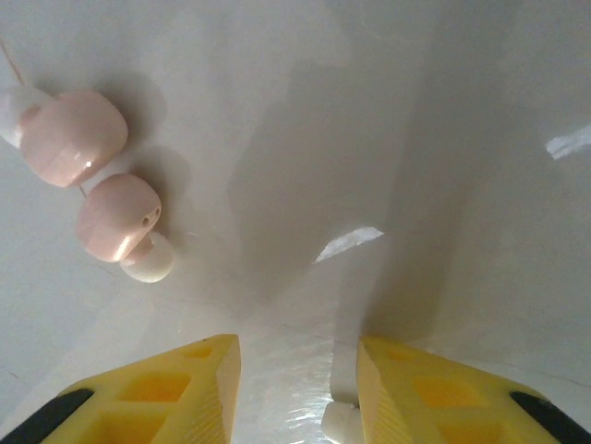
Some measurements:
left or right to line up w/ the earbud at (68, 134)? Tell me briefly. The earbud at (68, 134) is positioned to the gripper's left.
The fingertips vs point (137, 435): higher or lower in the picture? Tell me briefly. In the picture, the fingertips appear higher than point (137, 435).
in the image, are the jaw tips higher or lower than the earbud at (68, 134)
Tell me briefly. The jaw tips are lower in the image.
